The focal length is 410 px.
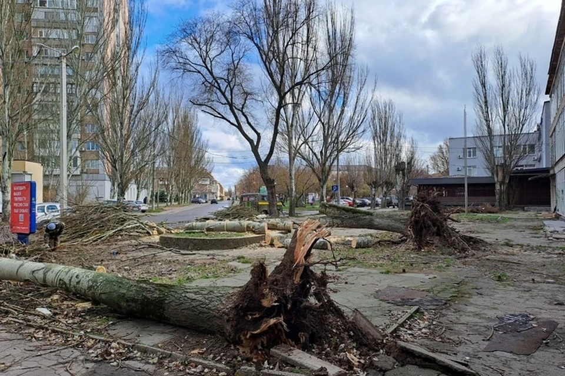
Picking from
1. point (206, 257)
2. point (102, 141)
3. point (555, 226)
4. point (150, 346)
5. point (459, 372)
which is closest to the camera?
point (459, 372)

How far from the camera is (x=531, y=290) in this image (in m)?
6.96

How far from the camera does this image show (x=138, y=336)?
4.75m

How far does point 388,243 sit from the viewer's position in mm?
13320

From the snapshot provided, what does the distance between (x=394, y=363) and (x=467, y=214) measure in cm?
3218

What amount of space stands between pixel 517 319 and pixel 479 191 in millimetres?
39713

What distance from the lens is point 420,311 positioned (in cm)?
559

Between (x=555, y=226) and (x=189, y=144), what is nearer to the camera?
(x=555, y=226)

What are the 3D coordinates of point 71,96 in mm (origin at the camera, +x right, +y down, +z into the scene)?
(-13348, -5827, 26188)

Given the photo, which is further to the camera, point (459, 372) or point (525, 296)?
point (525, 296)

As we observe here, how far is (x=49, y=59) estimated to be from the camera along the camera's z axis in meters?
24.9

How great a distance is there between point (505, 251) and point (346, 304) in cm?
805

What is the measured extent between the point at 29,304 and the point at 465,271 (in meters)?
8.11

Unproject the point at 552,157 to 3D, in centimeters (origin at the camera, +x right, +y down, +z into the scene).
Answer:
(2040, -233, 3122)

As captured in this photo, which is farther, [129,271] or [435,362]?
[129,271]

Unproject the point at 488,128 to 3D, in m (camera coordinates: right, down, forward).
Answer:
(18.11, -5.26, 36.44)

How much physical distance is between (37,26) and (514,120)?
1422 inches

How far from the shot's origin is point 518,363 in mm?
3889

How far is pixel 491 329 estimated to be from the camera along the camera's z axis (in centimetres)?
489

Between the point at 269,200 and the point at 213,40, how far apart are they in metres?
10.6

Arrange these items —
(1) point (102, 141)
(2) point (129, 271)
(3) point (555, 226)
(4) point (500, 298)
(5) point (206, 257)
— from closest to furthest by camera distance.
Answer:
(4) point (500, 298) → (2) point (129, 271) → (5) point (206, 257) → (3) point (555, 226) → (1) point (102, 141)

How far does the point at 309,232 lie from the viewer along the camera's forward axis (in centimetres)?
473

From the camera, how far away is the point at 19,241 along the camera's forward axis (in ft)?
37.1
